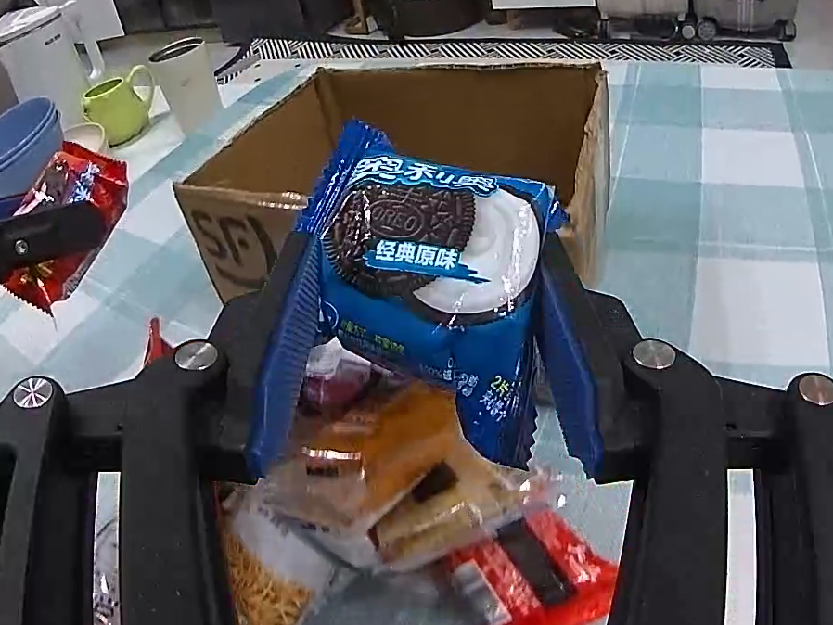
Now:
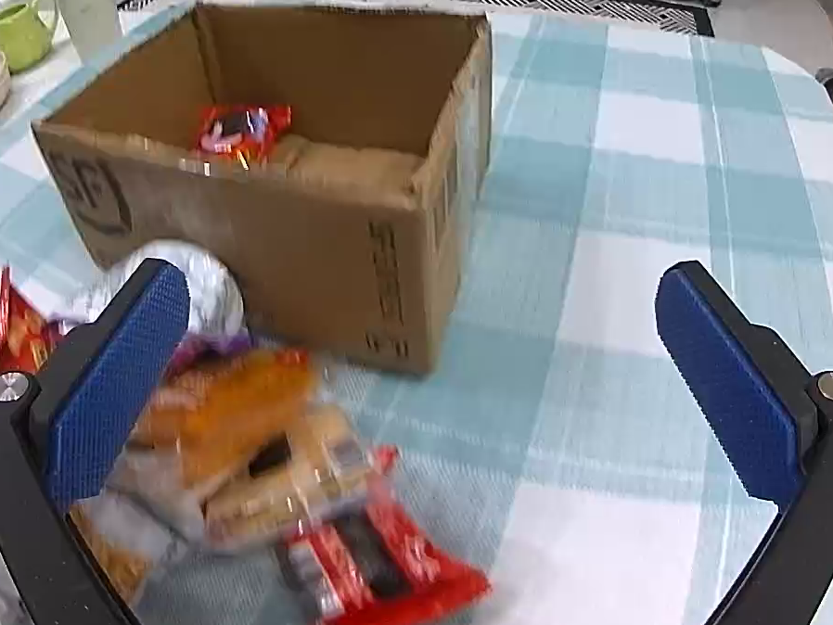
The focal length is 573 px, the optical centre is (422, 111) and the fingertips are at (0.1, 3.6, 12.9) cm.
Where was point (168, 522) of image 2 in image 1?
[333, 552]
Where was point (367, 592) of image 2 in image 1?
[533, 599]
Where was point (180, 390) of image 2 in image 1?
[351, 422]
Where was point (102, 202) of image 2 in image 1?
[247, 257]
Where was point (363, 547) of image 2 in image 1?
[526, 559]
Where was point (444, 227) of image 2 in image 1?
[590, 256]
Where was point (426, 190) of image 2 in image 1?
[578, 219]
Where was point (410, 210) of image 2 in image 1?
[567, 237]
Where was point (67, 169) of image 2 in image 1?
[211, 227]
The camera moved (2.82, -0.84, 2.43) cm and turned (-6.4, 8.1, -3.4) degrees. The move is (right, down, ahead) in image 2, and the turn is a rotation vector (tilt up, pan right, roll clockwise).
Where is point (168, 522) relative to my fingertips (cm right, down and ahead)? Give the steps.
In image 1: (333, 552)
Lens distortion: too large to triangulate
Depth ~ 15.3 cm
Right of the camera ~ -9.3 cm
Down from the camera ~ 15.0 cm
Offset = (right, down, depth) - fingertips = (-9.3, 15.0, 15.3) - (0.1, 3.6, 12.9) = (-9.4, 11.4, 2.4) cm
Is that point where the fingertips would close? no
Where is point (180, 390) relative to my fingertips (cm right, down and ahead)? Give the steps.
In image 1: (351, 422)
Lens distortion: too large to triangulate
Depth ~ 18.5 cm
Right of the camera ~ -9.2 cm
Down from the camera ~ 10.6 cm
Offset = (right, down, depth) - fingertips = (-9.2, 10.6, 18.5) - (0.1, 3.6, 12.9) = (-9.3, 7.0, 5.6) cm
Is that point where the fingertips would close? no
